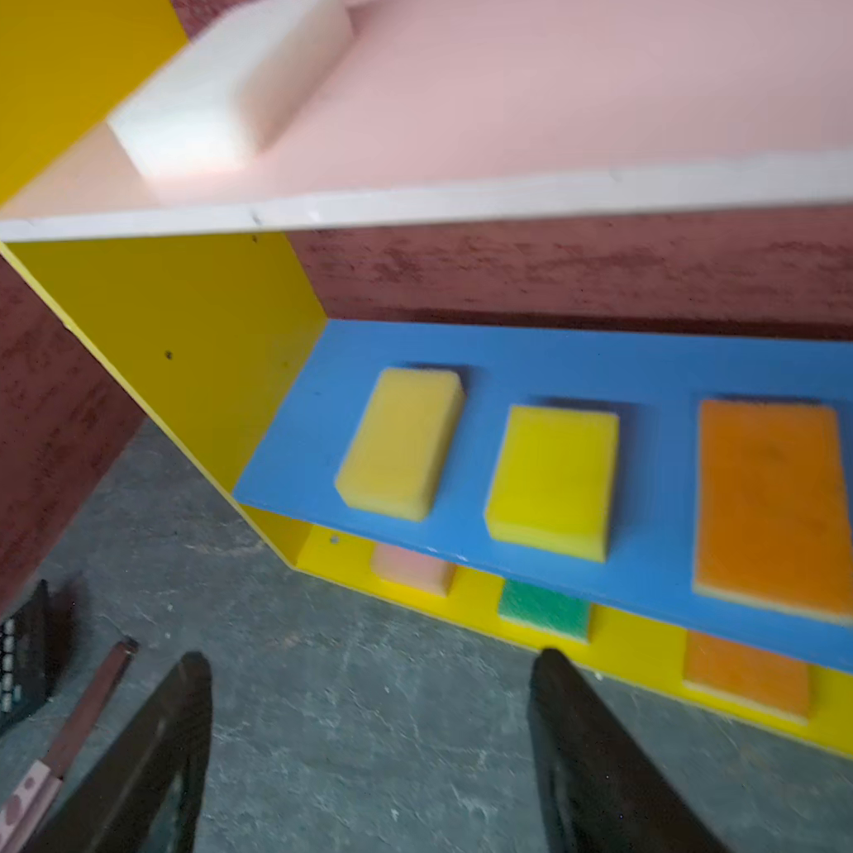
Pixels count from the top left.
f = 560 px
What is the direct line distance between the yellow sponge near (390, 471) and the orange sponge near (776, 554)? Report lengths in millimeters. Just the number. 225
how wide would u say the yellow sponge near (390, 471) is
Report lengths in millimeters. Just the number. 71
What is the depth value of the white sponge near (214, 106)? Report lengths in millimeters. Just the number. 211
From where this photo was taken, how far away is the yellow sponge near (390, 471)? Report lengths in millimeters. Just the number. 400
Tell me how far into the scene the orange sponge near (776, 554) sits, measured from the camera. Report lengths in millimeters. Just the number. 288
